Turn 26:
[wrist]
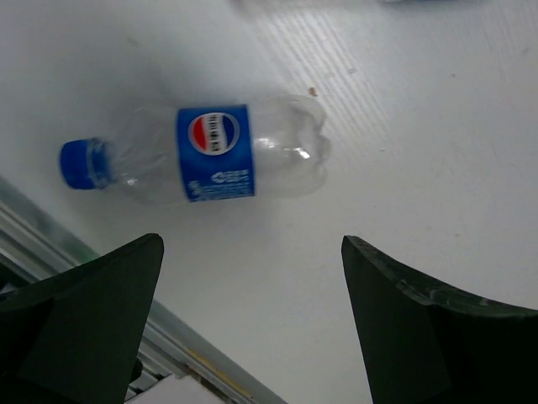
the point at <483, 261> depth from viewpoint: 31.0cm
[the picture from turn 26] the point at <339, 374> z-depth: 35.8cm
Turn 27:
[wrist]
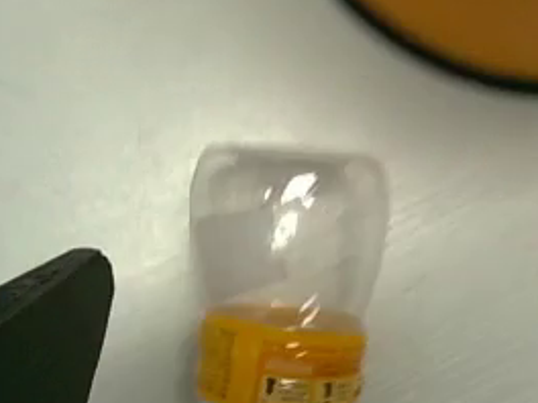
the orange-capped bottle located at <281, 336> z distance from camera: 25.2cm
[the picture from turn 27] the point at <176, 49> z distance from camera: 31.7cm
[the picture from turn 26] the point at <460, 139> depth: 25.4cm
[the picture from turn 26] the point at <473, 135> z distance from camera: 25.3cm
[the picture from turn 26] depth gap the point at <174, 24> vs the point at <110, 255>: 8.7cm
